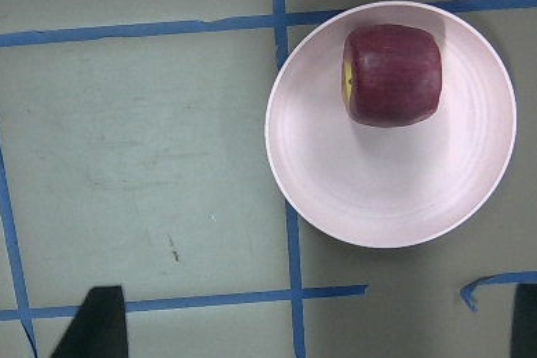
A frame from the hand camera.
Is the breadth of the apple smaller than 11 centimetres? Yep.
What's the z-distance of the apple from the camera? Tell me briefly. Relative to the camera, the apple sits at a depth of 44.0 centimetres.
